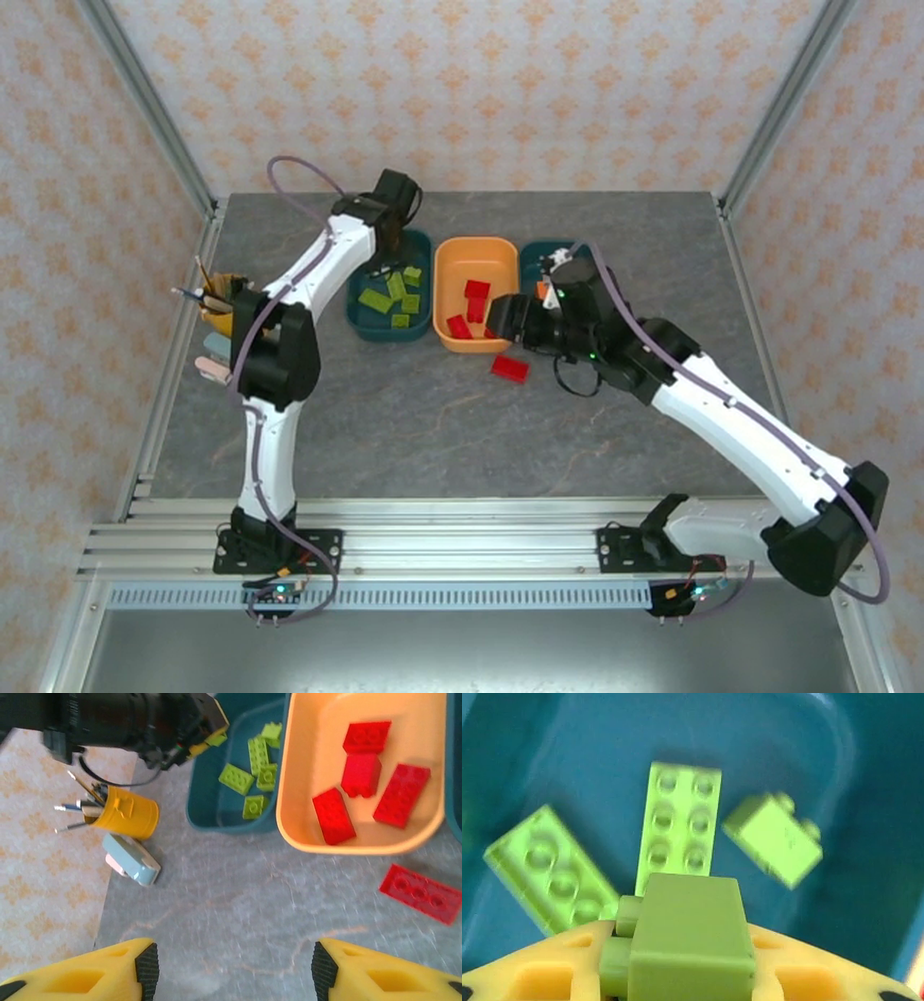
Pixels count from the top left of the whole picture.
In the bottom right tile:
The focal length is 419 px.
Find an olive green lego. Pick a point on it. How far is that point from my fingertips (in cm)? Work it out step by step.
Where the fingertips would meet: pixel (673, 943), depth ≈ 9.4 cm
Olive green lego: pixel (689, 941), depth ≈ 6.7 cm
Forward = object depth − fingertip depth = 6.7 − 9.4 = -2.7 cm
Right of the fingertips ≈ 0.2 cm
Down from the fingertips ≈ -1.0 cm
Total distance = √(forward² + right² + down²) = √((-2.7)² + 0.2² + (-1.0)²) = 2.9 cm
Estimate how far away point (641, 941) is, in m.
0.066
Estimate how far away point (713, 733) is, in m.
0.192
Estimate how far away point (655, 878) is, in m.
0.089
